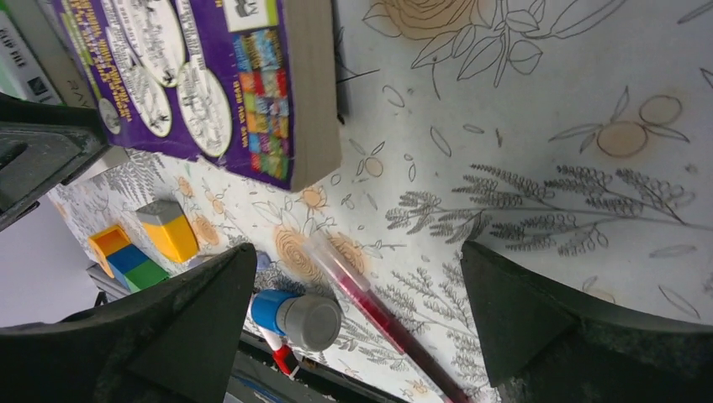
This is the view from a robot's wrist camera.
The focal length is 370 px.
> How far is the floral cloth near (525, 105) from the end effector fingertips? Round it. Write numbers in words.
three inches
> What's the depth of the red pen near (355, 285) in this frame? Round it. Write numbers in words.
eight inches
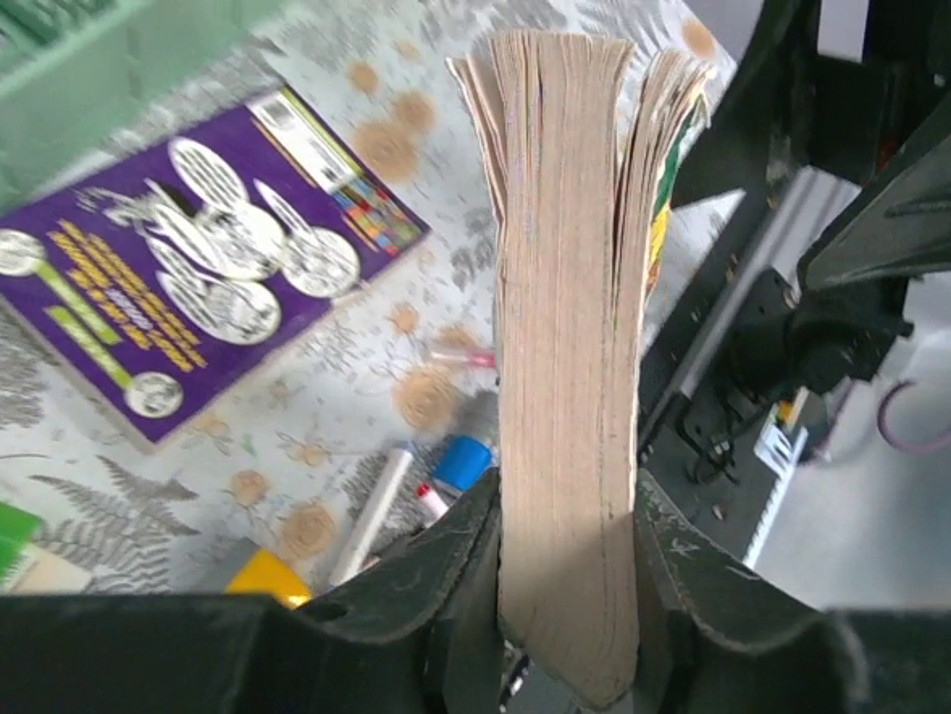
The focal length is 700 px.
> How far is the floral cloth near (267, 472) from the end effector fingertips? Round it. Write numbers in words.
eleven inches
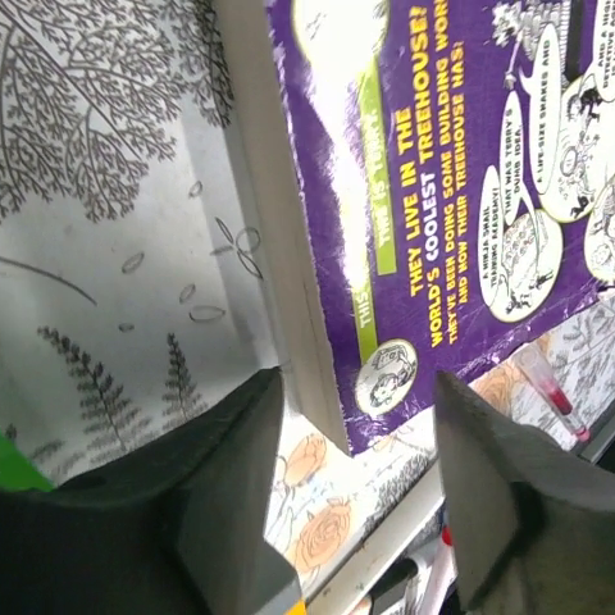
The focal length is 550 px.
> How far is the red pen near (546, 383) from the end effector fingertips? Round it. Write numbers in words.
seven inches
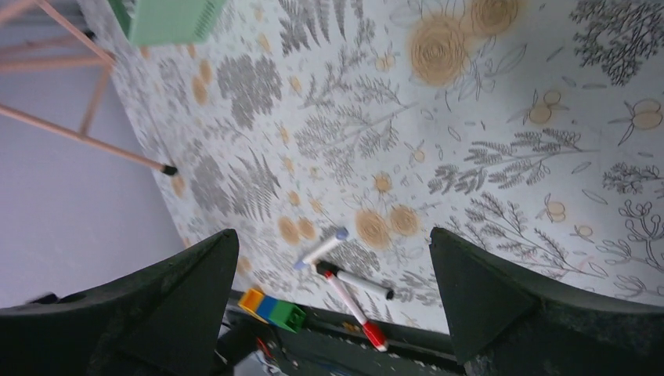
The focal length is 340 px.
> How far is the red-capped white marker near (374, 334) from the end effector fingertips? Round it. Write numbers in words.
eleven inches
